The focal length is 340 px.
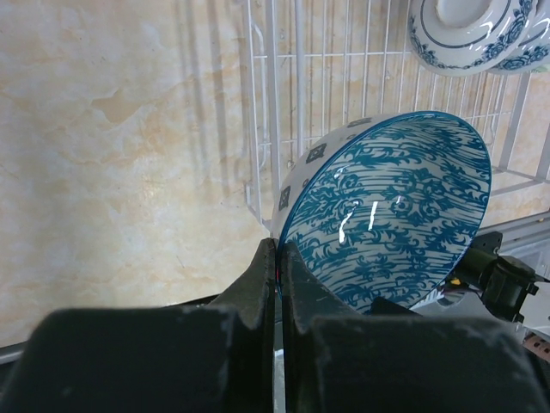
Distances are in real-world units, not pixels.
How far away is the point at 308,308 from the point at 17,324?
41.8 cm

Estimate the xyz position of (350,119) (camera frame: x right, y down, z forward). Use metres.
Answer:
(0.091, -0.113, 0.433)

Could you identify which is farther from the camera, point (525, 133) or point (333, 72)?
point (525, 133)

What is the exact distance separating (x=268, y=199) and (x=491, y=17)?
0.954 ft

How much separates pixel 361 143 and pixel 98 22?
0.892ft

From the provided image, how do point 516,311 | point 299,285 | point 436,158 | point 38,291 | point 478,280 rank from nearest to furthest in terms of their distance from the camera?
point 299,285 → point 436,158 → point 38,291 → point 516,311 → point 478,280

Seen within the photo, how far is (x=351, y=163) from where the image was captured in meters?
0.18

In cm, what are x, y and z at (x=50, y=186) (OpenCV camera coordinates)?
(-22.5, -2.0, 32.7)

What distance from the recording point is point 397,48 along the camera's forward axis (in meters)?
0.42

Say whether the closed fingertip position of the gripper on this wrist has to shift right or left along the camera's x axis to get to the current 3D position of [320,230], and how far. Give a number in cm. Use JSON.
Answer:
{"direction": "right", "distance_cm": 2.2}

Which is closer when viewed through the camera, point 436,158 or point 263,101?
point 436,158

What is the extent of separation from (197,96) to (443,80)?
0.34m

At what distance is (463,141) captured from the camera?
16.7 centimetres

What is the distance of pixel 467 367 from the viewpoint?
0.03 meters

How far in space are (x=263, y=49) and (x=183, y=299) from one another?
0.32 meters

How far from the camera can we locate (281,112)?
394mm

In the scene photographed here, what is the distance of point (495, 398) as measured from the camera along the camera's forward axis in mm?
29

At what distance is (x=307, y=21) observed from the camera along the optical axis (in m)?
0.37

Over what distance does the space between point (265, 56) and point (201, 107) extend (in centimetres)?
9.0

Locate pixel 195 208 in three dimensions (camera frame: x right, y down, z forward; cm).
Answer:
(-9.8, 0.2, 39.3)

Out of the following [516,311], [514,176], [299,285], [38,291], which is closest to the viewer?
[299,285]

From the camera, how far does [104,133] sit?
1.081 ft

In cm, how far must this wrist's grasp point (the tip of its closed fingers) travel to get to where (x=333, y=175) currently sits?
5.7

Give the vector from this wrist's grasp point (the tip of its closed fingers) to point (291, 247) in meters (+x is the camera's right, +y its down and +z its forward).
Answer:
(0.004, -0.003, -0.014)

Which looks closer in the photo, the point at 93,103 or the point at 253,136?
the point at 93,103

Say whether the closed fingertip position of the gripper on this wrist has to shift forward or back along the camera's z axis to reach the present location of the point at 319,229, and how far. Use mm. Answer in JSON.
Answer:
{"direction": "forward", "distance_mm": 44}

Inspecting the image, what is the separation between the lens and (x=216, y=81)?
1.160 ft
